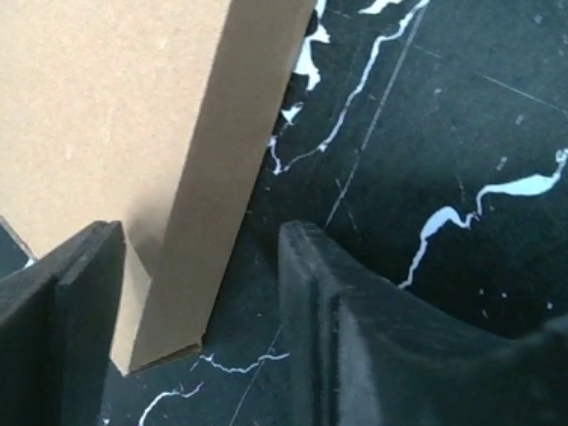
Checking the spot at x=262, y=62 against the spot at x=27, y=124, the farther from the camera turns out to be the spot at x=27, y=124.
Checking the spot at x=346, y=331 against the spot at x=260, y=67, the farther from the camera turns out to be the spot at x=260, y=67.
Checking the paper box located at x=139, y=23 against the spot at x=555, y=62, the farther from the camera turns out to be the paper box located at x=139, y=23.
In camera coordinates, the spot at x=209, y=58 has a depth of one hundred twenty-eight millimetres.
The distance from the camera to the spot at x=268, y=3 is one hundred thirty-two millimetres.
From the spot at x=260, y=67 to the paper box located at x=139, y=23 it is thirty-two millimetres.
